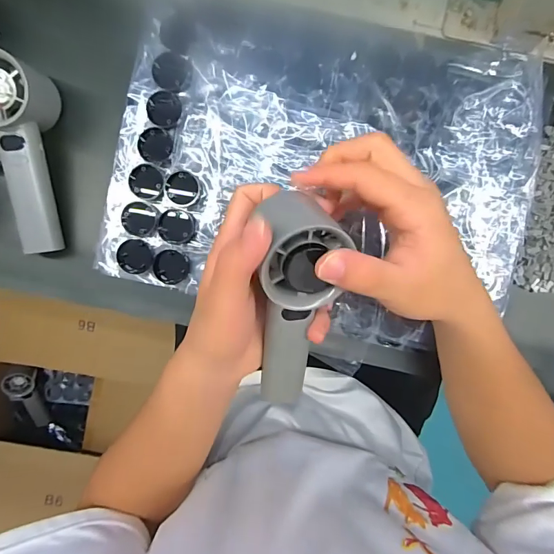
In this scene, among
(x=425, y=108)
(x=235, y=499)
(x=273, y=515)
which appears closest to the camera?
(x=273, y=515)

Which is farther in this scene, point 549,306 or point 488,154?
point 549,306

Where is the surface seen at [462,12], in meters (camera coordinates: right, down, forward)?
(0.168, -0.239, 0.359)

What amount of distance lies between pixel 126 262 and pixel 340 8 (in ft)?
0.99

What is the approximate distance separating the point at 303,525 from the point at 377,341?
16.3 centimetres

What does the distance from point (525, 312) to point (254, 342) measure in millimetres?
265

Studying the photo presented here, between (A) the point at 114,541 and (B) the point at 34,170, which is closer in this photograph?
(A) the point at 114,541

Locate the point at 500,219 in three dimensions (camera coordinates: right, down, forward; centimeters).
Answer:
(19.0, -4.9, 33.9)

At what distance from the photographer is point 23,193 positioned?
13.00 inches

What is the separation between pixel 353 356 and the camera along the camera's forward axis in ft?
1.21

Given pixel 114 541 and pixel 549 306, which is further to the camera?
pixel 549 306

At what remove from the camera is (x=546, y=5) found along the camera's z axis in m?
0.31

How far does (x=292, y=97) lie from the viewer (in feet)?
1.15

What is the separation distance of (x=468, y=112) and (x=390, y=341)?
8.25 inches

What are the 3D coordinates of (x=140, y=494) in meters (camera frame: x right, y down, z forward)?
(-0.113, 0.179, 0.327)

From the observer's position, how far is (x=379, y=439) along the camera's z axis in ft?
1.57

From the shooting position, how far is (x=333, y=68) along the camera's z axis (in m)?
0.35

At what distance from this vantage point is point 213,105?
34.2cm

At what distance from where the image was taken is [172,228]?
0.34 meters

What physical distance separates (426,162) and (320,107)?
0.346 feet

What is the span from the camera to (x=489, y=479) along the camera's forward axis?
0.36m

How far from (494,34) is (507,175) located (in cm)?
13.2

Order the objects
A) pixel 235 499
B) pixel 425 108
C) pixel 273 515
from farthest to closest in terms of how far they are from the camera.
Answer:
pixel 425 108 > pixel 235 499 > pixel 273 515
